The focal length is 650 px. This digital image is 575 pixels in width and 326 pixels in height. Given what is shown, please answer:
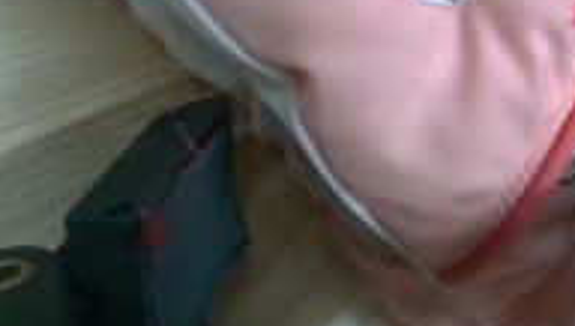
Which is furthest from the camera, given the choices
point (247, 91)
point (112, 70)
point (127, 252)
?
point (112, 70)

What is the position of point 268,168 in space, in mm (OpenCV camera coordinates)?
(-3, 1, 117)

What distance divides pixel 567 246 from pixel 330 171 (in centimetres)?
3.3

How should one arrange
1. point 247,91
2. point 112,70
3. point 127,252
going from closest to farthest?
point 127,252 < point 247,91 < point 112,70

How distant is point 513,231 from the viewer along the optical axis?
0.272 feet

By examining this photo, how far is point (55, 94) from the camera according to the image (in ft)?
0.351

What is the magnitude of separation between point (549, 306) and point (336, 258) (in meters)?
0.038

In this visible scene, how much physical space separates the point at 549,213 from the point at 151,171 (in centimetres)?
5.2

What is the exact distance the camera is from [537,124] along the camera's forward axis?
78mm

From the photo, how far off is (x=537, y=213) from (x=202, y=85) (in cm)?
6.1

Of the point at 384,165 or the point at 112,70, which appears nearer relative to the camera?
the point at 384,165

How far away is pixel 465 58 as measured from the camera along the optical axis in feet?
0.259

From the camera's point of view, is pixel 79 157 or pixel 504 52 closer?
pixel 504 52

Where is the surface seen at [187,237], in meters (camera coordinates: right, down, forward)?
(-0.011, 0.009, 0.079)

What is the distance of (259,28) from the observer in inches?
3.23

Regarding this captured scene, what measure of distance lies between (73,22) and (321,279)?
60 mm

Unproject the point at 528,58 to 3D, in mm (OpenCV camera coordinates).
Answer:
(30, -13, 77)

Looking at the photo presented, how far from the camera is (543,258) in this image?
8.8 cm

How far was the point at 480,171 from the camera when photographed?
3.14 inches

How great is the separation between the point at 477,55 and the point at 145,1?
50 millimetres

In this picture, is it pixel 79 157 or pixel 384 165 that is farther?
pixel 79 157

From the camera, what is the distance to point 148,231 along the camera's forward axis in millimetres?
68

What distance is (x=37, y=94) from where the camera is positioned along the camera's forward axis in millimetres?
106
